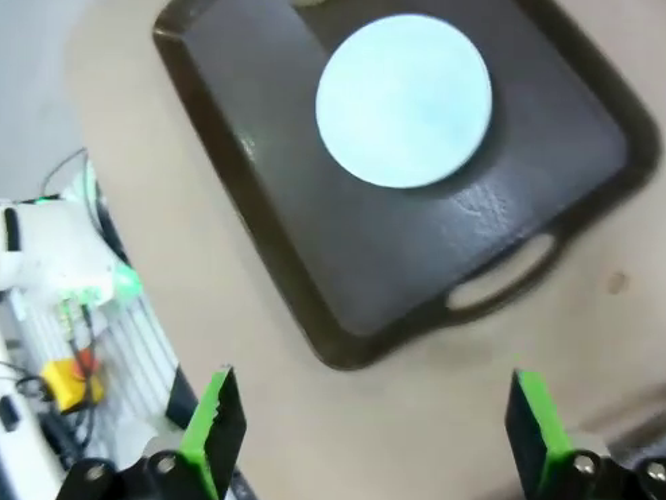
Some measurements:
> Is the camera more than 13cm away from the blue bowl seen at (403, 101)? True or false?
true
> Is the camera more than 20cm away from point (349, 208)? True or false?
true
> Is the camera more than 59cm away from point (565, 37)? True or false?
false
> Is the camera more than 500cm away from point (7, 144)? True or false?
false
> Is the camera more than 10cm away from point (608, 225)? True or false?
true
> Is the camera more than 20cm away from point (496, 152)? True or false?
true
